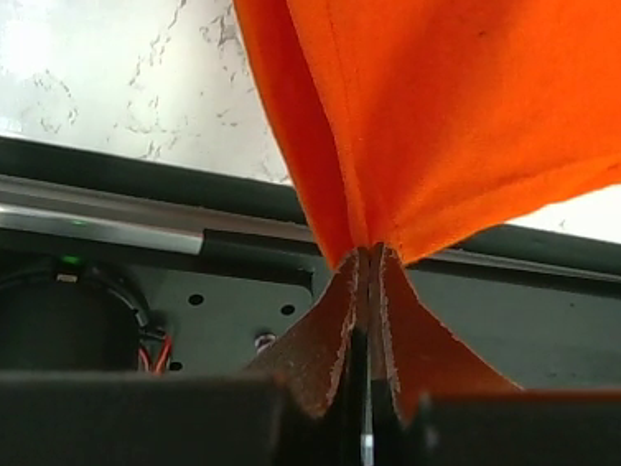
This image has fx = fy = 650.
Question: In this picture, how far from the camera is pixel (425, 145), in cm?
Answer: 23.6 cm

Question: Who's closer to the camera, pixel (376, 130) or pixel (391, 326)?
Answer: Pixel (391, 326)

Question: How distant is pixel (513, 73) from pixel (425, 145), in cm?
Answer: 4.3 cm

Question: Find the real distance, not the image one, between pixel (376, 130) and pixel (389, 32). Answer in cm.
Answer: 3.5 cm

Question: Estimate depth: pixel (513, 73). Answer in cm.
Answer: 23.2 cm

